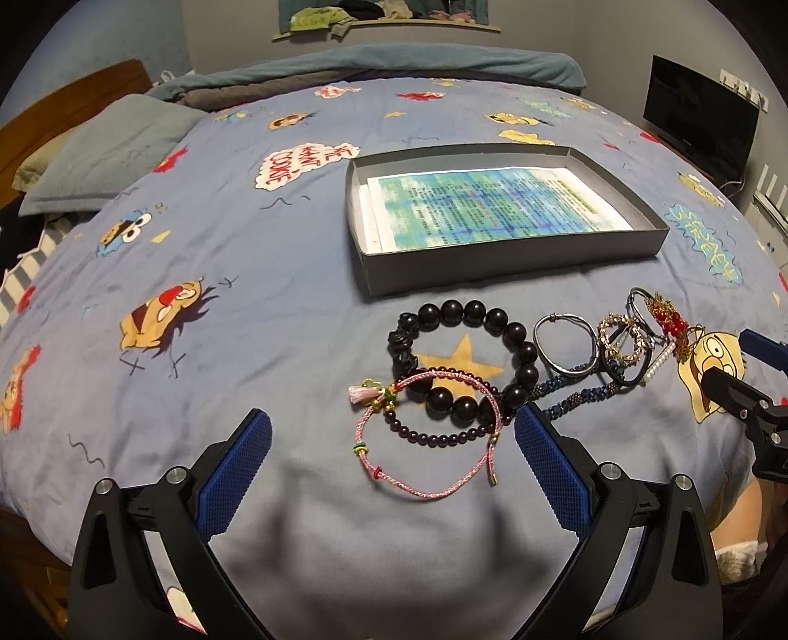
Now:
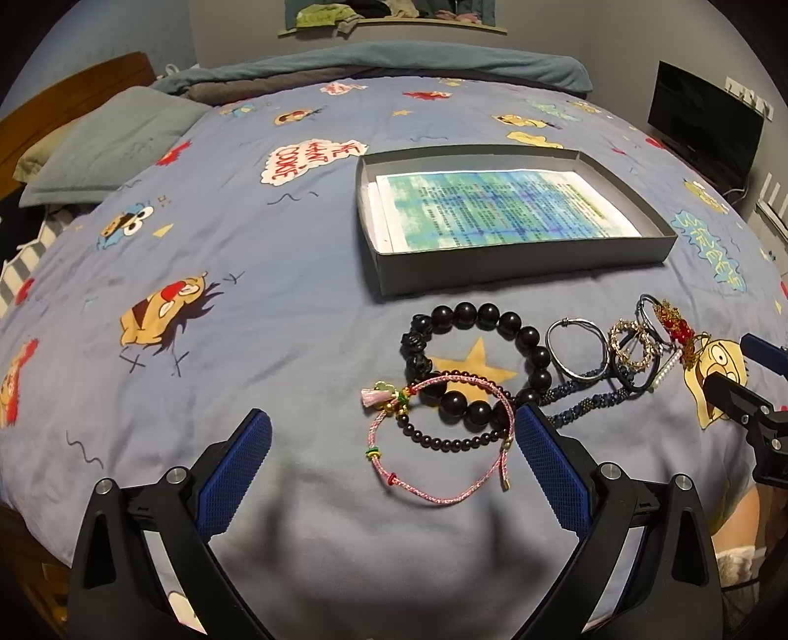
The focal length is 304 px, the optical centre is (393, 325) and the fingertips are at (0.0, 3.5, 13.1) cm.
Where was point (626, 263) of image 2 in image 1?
[617, 257]
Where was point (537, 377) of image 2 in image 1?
[524, 372]
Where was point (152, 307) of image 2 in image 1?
[150, 312]
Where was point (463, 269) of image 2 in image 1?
[449, 267]
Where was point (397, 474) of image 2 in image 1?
[383, 469]
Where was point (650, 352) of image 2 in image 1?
[641, 345]
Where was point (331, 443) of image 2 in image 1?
[320, 441]
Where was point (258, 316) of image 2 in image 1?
[252, 318]
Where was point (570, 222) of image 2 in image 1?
[560, 218]
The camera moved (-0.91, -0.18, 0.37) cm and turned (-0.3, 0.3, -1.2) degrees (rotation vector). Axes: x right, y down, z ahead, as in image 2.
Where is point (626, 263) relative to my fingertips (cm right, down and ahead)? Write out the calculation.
Same point in image 1: (617, 257)
Lens distortion: too large to triangulate
Depth by eye ≈ 20.6 cm
Right of the camera ≈ 20.5 cm
Down from the camera ≈ -5.5 cm
Offset = (right, down, depth) − fingertips = (20.5, -5.5, 20.6) − (0.0, 3.5, 13.1) = (20.5, -9.0, 7.5) cm
Between the fingers? no
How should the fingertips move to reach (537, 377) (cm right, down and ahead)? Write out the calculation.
Same point in image 1: (524, 372)
Lens distortion: too large to triangulate
Depth by eye ≈ 15.9 cm
Right of the camera ≈ 8.3 cm
Down from the camera ≈ 3.0 cm
Offset = (right, down, depth) − fingertips = (8.3, 3.0, 15.9) − (0.0, 3.5, 13.1) = (8.3, -0.5, 2.8) cm
Between the fingers? no
